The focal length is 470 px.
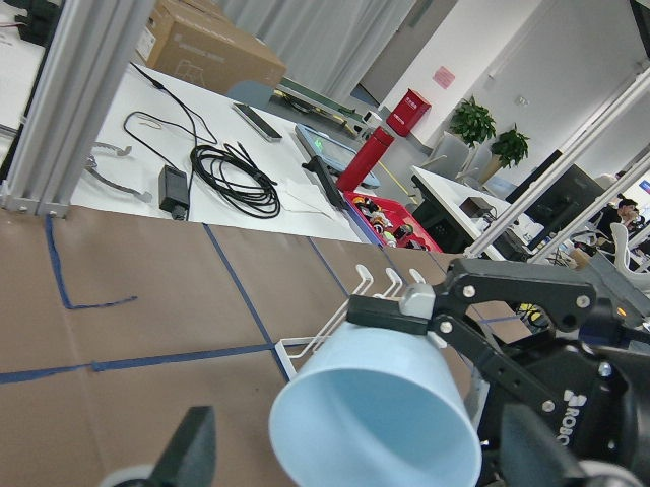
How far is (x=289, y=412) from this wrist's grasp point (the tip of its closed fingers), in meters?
0.065

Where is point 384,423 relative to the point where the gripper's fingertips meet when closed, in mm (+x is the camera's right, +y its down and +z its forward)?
(15, 27, 64)

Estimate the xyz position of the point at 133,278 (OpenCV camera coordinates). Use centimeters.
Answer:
(-23.8, 4.0, 57.8)

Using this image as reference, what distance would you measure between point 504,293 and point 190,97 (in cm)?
121.6

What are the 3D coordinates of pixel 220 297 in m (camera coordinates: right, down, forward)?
(-0.147, 0.072, 0.651)

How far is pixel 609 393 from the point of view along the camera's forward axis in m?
0.215

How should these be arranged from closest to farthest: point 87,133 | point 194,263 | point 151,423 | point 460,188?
point 151,423, point 87,133, point 194,263, point 460,188

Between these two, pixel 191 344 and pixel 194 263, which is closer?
pixel 191 344

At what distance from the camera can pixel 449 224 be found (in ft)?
7.079

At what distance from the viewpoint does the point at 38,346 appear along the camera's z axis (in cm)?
44.5

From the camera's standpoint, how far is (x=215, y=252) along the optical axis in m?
0.717

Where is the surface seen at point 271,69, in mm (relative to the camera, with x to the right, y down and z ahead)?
(-379, -1198, 3200)

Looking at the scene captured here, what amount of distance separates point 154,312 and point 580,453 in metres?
0.469

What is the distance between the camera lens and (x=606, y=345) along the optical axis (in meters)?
0.227

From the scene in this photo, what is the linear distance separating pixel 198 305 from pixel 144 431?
0.633 ft

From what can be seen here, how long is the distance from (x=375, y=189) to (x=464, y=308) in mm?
1376

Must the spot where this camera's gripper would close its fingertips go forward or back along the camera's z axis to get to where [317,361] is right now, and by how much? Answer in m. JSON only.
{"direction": "forward", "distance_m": 0.048}

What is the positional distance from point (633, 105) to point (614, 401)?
121.6cm

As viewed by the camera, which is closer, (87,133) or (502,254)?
(87,133)

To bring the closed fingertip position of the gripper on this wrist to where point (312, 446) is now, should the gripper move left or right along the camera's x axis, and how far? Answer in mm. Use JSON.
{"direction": "left", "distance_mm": 19}

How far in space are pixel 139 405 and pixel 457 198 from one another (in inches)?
80.64

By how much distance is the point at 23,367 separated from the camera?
424 millimetres

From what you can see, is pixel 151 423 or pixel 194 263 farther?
pixel 194 263

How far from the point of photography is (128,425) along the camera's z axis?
0.444 metres

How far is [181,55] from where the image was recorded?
273.1 cm

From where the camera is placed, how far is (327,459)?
21.4cm

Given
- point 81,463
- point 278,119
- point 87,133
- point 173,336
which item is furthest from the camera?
point 278,119
